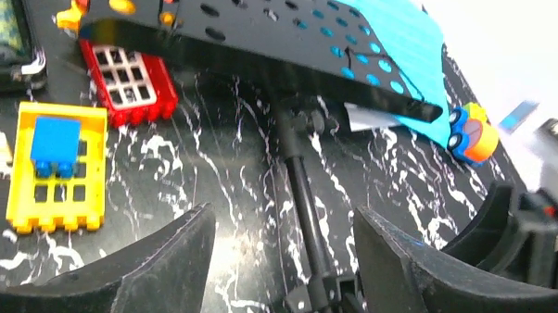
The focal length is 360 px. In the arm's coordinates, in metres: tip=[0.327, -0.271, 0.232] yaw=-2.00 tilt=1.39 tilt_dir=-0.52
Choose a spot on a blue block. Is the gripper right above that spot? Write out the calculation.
Blue block: pixel (57, 136)
Going straight down, the gripper lands at: (177, 293)
Gap right in the image: about -0.122 m
Gap up in the image: about 0.108 m
Image right, in the arm's axes = (cos(yaw), sin(yaw)) = (cos(-2.00), sin(-2.00)) = (-0.416, -0.909)
Image up, in the arm's axes = (-sin(yaw), cos(yaw)) = (0.909, -0.416)
Move = gap right * image right + gap up * image up = -0.122 * (-0.416, -0.909) + 0.108 * (0.909, -0.416) = (0.149, 0.066) m
Goal = tip + move = (0.327, -0.271) + (0.149, 0.066) = (0.476, -0.205) m
Distance to move = sqrt(0.149^2 + 0.066^2) = 0.163 m
Lined up (within 0.02 m)? 0.163 >= 0.02, so no
